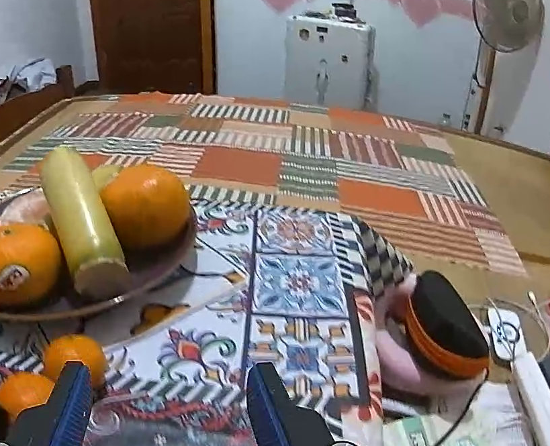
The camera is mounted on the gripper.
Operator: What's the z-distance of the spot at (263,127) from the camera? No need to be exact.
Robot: It's 44in away.
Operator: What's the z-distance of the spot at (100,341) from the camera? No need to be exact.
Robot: It's 9in away.
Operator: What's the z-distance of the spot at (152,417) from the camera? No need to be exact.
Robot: It's 7in away.
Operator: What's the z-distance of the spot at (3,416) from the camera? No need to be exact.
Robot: It's 5in away.
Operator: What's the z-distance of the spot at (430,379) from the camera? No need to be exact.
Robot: It's 16in away.
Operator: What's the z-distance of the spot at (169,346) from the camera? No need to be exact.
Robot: It's 9in away.
